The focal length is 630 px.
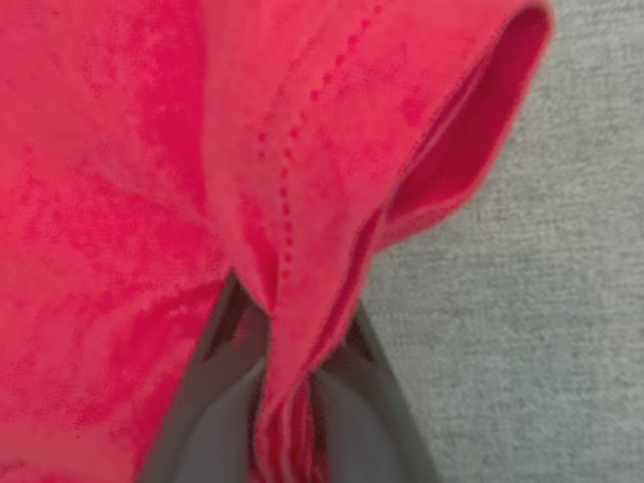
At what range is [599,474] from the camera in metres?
0.124

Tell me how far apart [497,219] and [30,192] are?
3.87 inches

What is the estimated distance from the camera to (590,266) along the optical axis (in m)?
0.122

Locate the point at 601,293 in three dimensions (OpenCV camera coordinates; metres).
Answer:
(0.052, 0.010, 0.122)

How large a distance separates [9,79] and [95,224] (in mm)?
36

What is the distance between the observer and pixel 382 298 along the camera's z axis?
0.419ft

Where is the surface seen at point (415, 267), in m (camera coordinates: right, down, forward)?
(0.018, 0.005, 0.126)

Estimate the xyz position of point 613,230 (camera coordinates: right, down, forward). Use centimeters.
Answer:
(5.4, -0.2, 12.2)

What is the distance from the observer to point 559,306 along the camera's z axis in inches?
4.85

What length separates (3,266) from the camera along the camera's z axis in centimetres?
13.4

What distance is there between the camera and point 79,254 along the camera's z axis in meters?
0.130

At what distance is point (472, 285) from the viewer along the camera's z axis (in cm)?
12.5

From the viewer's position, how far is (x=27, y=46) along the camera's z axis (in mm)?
122

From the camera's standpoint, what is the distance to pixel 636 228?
0.121m
